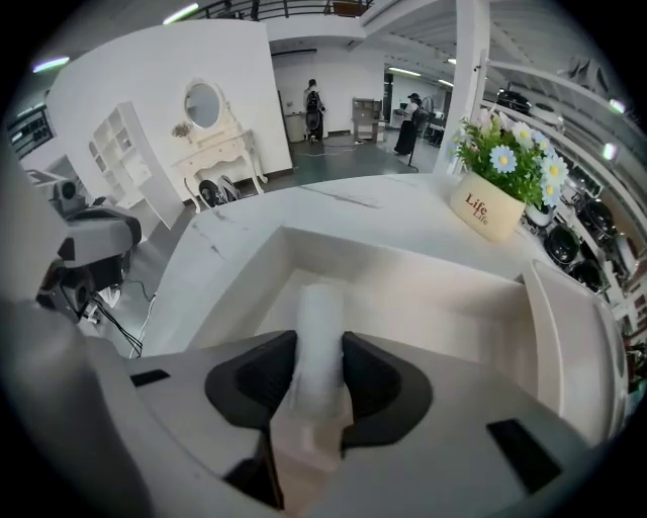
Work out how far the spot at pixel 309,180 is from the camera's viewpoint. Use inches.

70.4 inches

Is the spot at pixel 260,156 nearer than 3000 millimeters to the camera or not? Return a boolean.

true

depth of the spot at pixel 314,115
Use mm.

2836 millimeters

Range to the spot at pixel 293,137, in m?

3.274 meters

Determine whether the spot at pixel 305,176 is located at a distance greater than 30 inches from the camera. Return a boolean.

true

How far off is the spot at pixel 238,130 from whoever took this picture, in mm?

1321 millimeters

